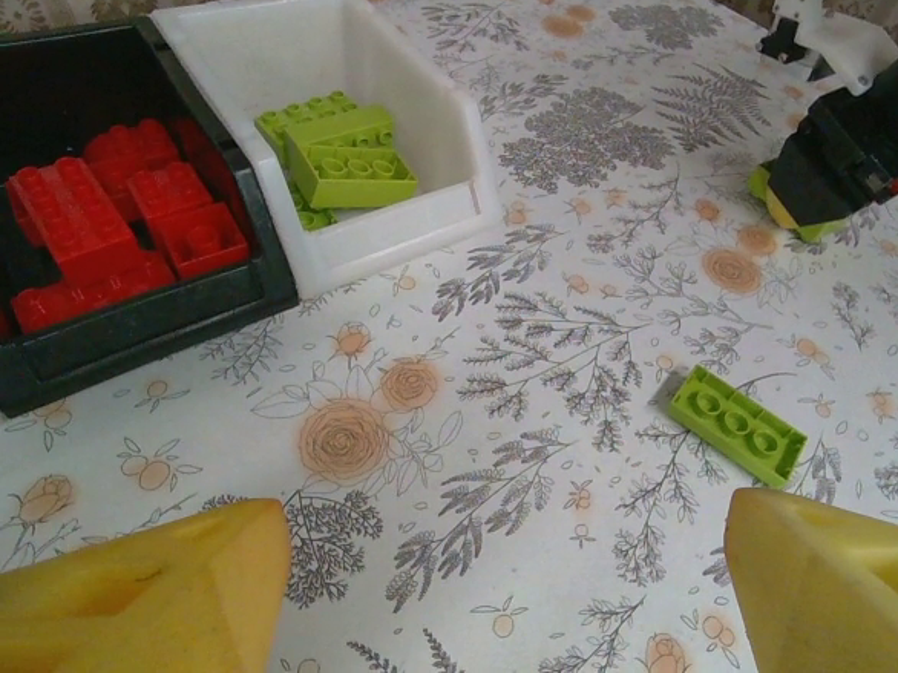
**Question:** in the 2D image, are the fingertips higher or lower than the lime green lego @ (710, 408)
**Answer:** lower

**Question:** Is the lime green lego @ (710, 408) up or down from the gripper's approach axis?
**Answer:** down

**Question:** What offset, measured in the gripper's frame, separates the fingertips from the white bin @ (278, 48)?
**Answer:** left by 5.4in, up by 2.2in, forward by 12.9in

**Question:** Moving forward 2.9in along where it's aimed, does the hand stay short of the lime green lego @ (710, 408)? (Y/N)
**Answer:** Y

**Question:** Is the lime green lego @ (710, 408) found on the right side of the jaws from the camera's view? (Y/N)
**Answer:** Y

